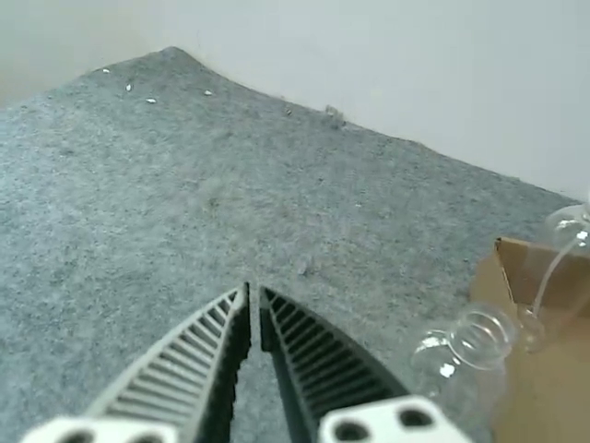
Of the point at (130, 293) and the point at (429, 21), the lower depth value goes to the point at (130, 293).
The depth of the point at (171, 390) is 8.6 centimetres.
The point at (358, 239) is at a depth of 38.8 centimetres.
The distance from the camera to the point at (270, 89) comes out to 61.9 centimetres.
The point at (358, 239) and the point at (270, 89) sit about 32.9 centimetres from each other.
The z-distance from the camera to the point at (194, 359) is 9.4 centimetres.
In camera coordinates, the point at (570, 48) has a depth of 41.6 centimetres.
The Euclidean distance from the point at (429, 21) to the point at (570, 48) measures 14.5 centimetres.
